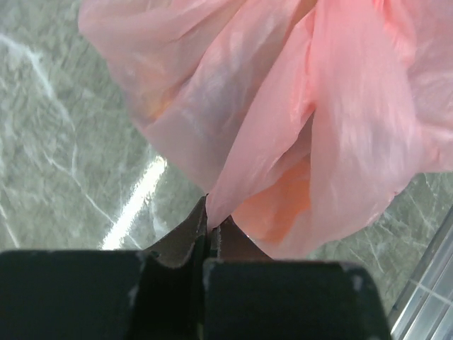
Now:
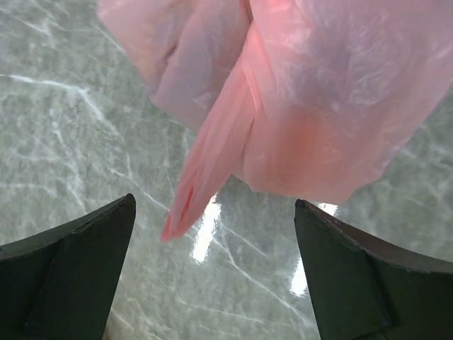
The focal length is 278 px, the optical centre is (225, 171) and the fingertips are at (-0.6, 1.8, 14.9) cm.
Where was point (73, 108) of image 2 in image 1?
[15, 71]
